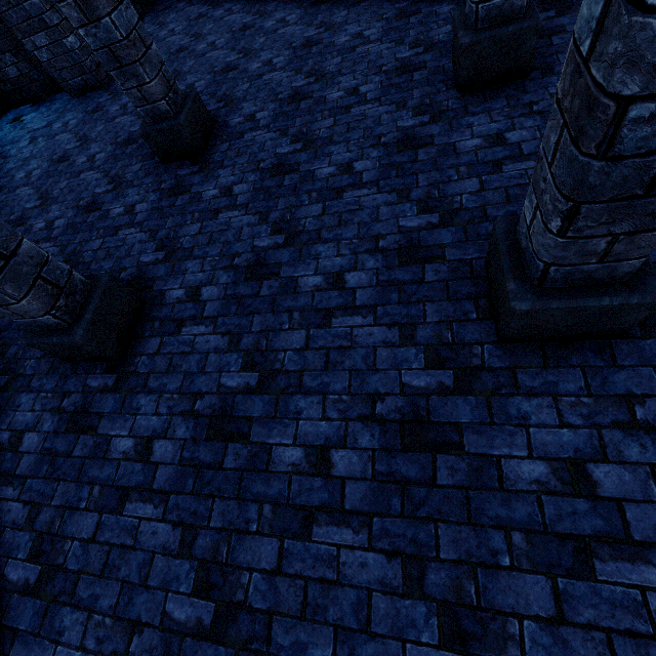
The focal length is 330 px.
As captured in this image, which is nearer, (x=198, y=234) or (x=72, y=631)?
(x=72, y=631)

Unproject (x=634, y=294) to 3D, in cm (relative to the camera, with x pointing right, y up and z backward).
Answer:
(160, 17, -171)

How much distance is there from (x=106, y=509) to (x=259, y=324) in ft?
6.06

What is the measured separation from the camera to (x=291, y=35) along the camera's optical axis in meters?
5.63

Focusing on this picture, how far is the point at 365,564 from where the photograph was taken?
6.28 ft

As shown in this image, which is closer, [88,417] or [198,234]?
[88,417]

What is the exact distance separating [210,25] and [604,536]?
10.0 m

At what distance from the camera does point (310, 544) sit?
2035mm

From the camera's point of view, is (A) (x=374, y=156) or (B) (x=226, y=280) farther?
(A) (x=374, y=156)

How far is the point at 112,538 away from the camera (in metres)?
2.40

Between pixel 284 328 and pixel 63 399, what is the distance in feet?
7.58

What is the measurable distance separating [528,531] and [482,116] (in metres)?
3.71

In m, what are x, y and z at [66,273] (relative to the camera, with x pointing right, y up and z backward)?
(-2.23, 0.47, -2.79)

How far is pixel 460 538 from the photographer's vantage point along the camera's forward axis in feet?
6.07

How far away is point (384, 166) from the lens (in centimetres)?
345

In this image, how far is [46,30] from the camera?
616 cm

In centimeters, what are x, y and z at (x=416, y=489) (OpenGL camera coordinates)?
(55, -99, -202)

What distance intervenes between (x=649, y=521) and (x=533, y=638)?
830 millimetres

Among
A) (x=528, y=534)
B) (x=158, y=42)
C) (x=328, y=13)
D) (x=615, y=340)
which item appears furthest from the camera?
(x=158, y=42)

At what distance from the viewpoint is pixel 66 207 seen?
16.3ft

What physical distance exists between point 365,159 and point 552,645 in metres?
3.98

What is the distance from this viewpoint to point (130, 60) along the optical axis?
12.1ft

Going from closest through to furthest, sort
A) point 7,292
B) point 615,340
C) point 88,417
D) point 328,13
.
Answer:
point 615,340 → point 7,292 → point 88,417 → point 328,13
